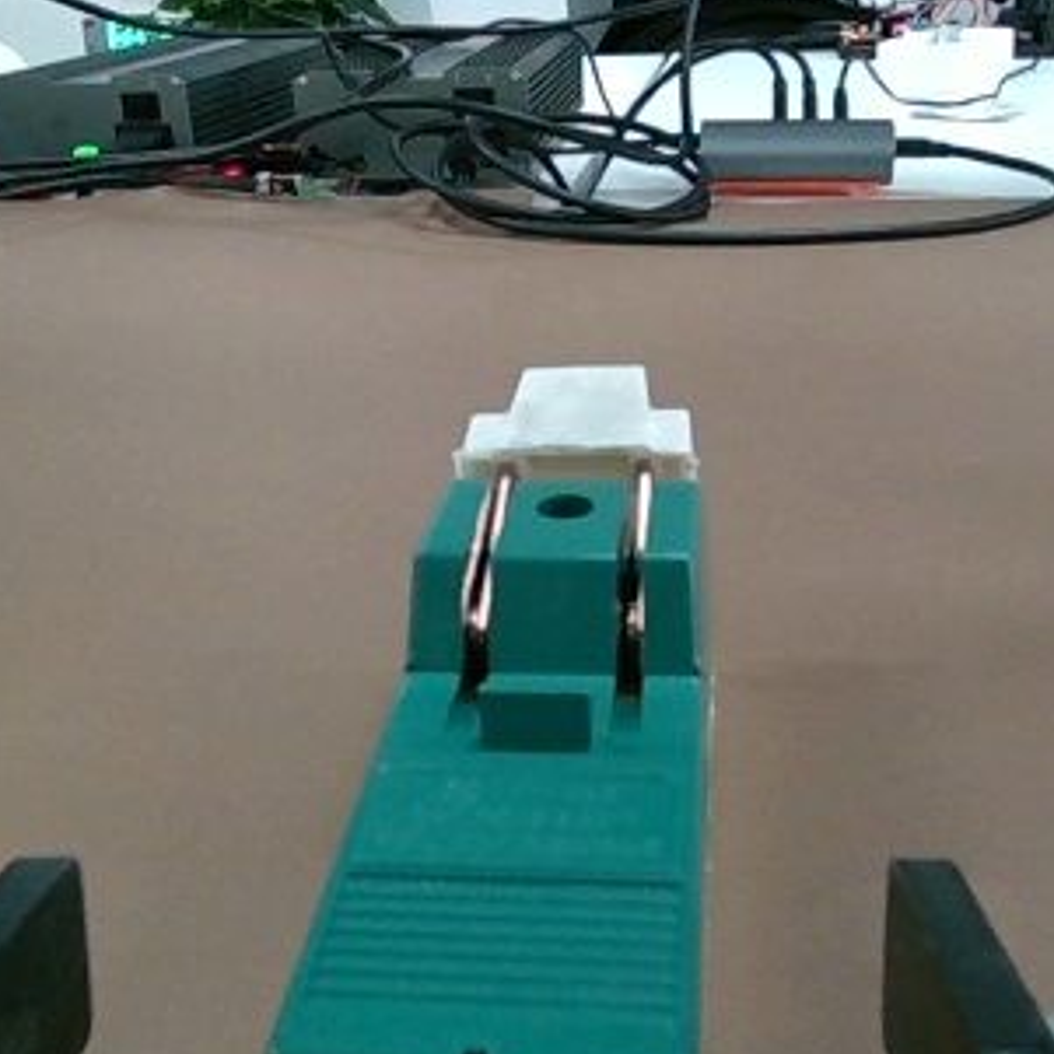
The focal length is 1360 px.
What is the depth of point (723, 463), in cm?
34.7
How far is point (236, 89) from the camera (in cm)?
75.8
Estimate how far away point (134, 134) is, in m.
0.717
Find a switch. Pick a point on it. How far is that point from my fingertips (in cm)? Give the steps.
Where the fingertips would meet: pixel (512, 952), depth ≈ 16.4 cm
Switch: pixel (509, 891), depth ≈ 15.4 cm
Ahead = object depth - fingertip depth = 15.4 - 16.4 = -1.0 cm
Right of the fingertips ≈ 0.0 cm
Down from the fingertips ≈ -1.1 cm
Total distance = √(ahead² + right² + down²) = √((-1.0)² + 0.0² + (-1.1)²) = 1.5 cm
